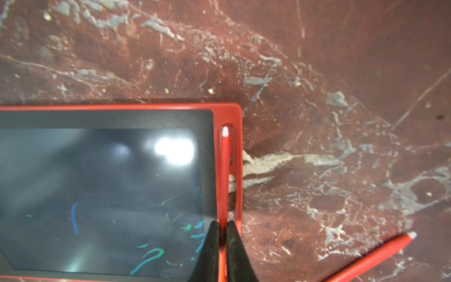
Along the gripper's pointing direction, how far is the fingertip plane from the red-framed tablet at [226, 112]? Reply in plain English.

About 1.6 centimeters.

Up-down offset from the TCP line to the red stylus at [390, 248], per the wrist camera? Reply in plain English.

I'd say 2.3 centimeters down.

Whether the red stylus at [390, 248] is to the gripper's right.

Yes

Move the jaws to point at the red-framed tablet at [226, 112]: how far each way? Reply in plain English.

I'd say 0.2 centimeters to the right and 6.3 centimeters up.

